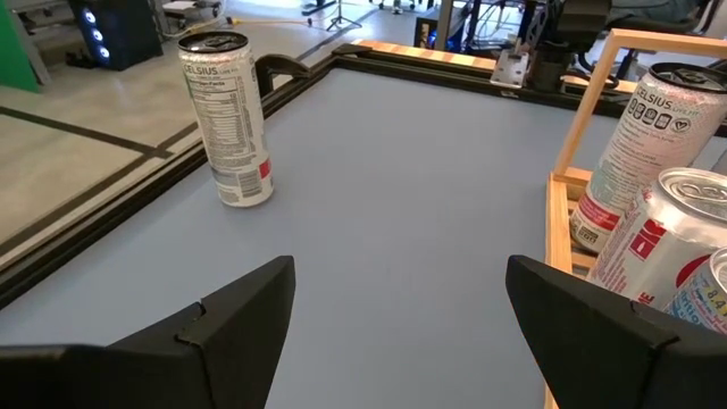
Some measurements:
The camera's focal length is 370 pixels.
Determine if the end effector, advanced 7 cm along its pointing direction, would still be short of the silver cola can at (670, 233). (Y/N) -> Y.
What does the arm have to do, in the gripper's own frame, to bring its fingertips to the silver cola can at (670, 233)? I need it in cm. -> You'd move 16 cm to the right, 3 cm down and 9 cm forward.
